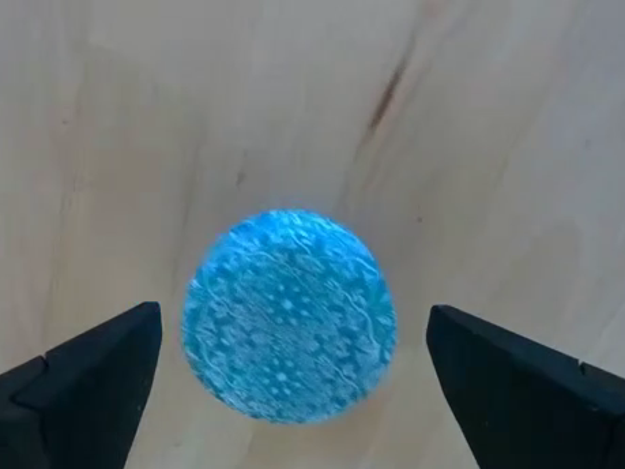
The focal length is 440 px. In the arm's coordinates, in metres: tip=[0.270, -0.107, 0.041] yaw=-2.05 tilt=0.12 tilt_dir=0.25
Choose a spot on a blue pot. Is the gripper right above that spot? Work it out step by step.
Blue pot: pixel (289, 316)
Spot straight below the gripper: (292, 317)
Offset right in the image ≈ -0.001 m
Offset up in the image ≈ 0.000 m
Image right, in the arm's axes = (cos(yaw), sin(yaw)) = (cos(-2.05), sin(-2.05)) = (-0.461, -0.887)
Image up, in the arm's axes = (-sin(yaw), cos(yaw)) = (0.887, -0.461)
Move = offset right × image right + offset up × image up = -0.001 × (-0.461, -0.887) + 0.000 × (0.887, -0.461) = (0.000, 0.001) m
Target = tip + move = (0.270, -0.107) + (0.000, 0.001) = (0.270, -0.106) m
Length of the move = √(0.000² + 0.001²) = 0.001 m
Lined up (within 0.02 m)? 0.001 < 0.02, so yes
